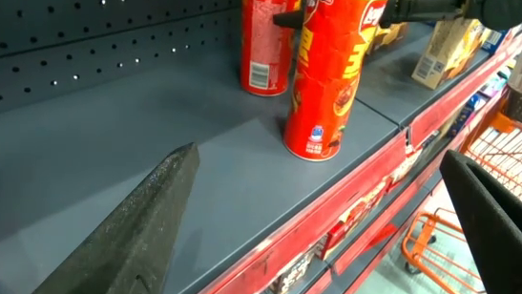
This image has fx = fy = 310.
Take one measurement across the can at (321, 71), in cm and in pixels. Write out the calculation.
Actual size ≈ 5.8 cm
Endpoints: (297, 63), (357, 83)
Size in pixels = √((357 - 297)² + (83 - 63)²) = 63 px
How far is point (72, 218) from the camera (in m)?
0.249
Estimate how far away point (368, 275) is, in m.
1.187
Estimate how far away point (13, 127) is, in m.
0.308
